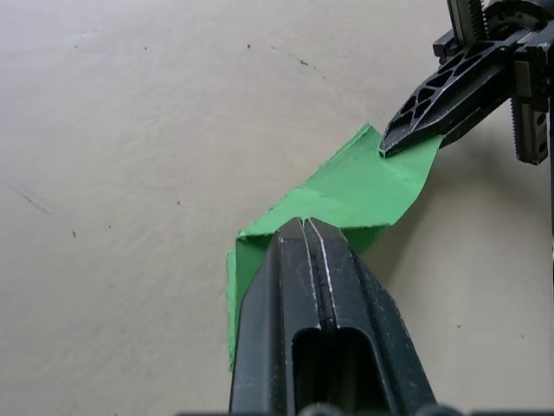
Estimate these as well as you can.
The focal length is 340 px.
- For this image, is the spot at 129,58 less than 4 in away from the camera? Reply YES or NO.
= NO
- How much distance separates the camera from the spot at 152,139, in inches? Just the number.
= 5.6
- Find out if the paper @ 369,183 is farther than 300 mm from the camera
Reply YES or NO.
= NO
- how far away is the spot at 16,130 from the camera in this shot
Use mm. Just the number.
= 126
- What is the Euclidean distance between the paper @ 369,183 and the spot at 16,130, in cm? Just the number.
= 14.1
